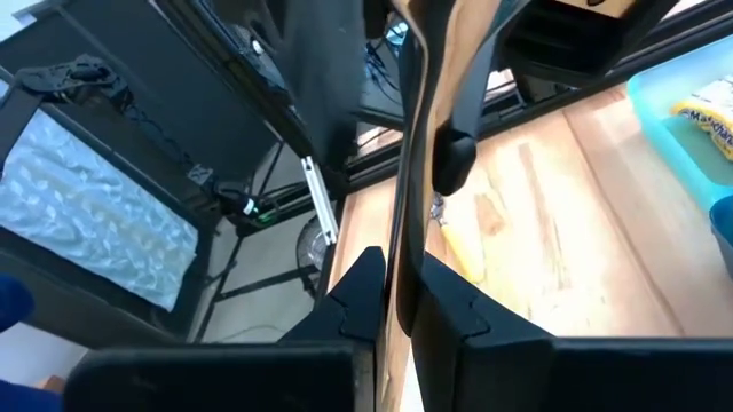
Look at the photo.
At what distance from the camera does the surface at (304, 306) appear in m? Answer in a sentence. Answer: The camera is 1.9 meters from the surface at (304, 306).
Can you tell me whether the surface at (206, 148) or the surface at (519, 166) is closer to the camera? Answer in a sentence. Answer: I'd say the surface at (519, 166).
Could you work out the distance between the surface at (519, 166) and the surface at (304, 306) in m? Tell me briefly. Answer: Looks like 1.6 meters.
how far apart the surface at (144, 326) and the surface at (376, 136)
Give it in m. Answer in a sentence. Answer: They're about 2.0 meters apart.
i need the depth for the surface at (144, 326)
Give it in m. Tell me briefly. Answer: About 2.0 meters.
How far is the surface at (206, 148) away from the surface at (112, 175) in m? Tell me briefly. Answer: 0.7 meters or so.
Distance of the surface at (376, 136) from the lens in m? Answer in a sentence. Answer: The depth is 0.7 meters.
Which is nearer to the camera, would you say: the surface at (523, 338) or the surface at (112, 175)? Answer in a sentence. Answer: The surface at (523, 338) is the nearer one.
